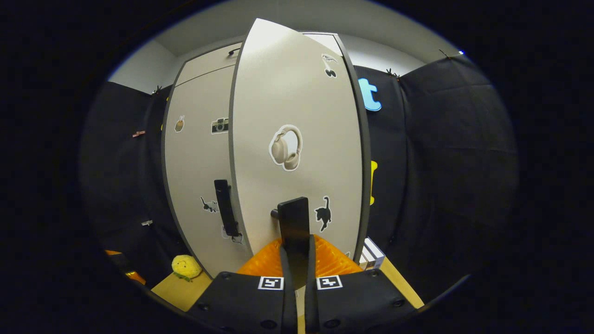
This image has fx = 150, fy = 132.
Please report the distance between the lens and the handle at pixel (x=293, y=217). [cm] 12.4 cm.
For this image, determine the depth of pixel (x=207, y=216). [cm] 28.8 cm.
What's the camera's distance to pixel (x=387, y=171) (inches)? 27.6 in.
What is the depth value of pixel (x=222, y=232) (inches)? 11.5 in.
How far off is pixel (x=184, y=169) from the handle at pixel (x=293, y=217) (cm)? 30.5 cm.
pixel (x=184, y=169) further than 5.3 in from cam Yes.
